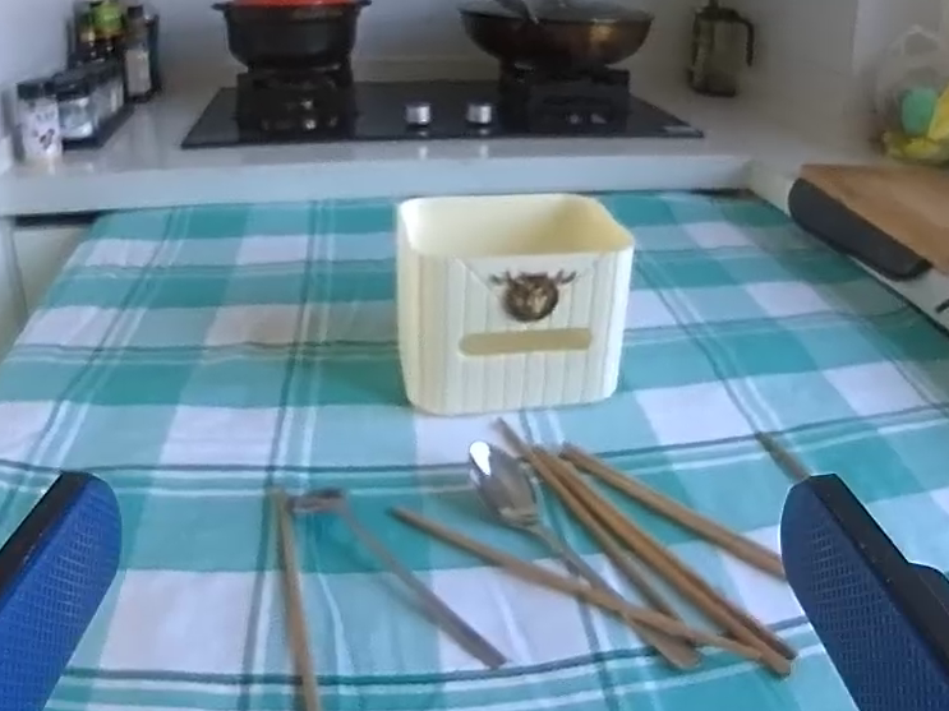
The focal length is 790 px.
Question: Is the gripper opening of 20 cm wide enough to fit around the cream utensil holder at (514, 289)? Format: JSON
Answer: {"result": true}

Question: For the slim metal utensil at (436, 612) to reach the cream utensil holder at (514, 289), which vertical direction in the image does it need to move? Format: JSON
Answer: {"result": "up"}

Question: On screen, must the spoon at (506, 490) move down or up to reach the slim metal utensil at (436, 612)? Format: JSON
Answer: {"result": "down"}

